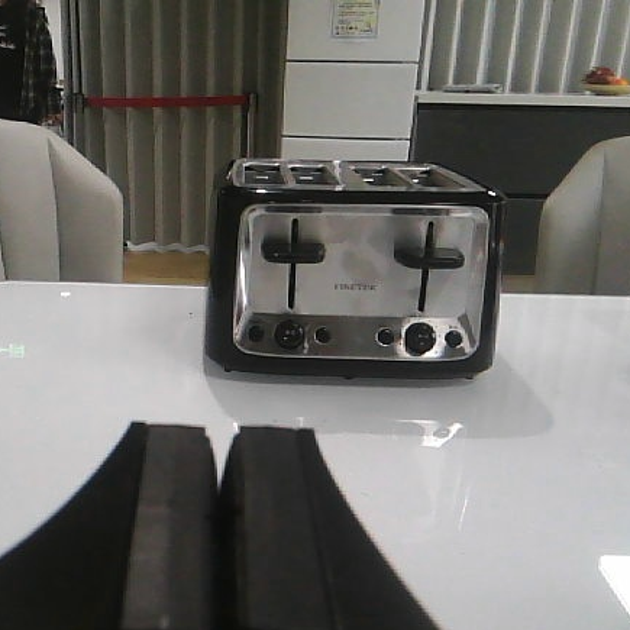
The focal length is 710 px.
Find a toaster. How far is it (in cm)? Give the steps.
Pixel: (355, 268)
Edge pixels: (211, 263), (500, 273)
Apparent size = sqrt((500 - 211)^2 + (273 - 263)^2) = 289 px
Actual size ≈ 25.1 cm
Depth = focal length * actual size / apparent size = 710 * 25.1 / 289 = 61.7 cm
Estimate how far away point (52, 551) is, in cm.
8.1
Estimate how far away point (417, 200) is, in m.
0.602
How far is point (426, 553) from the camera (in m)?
0.421
